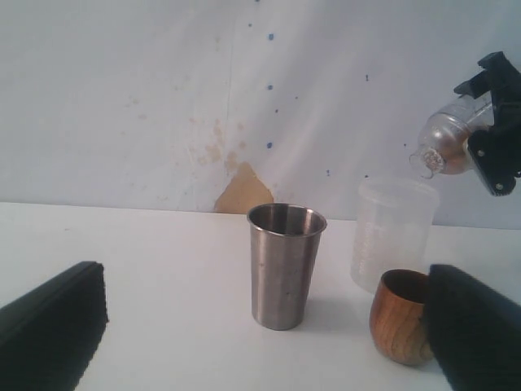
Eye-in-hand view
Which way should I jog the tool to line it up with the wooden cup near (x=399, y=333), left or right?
Confirmed: right.

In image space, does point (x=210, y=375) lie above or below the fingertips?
Point (x=210, y=375) appears below the fingertips in the image.

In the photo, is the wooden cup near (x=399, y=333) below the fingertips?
Yes.

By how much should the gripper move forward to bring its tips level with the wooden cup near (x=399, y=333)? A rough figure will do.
Roughly 21cm.

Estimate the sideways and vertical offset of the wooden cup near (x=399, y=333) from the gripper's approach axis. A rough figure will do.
You'd move 13cm to the right and 21cm down.

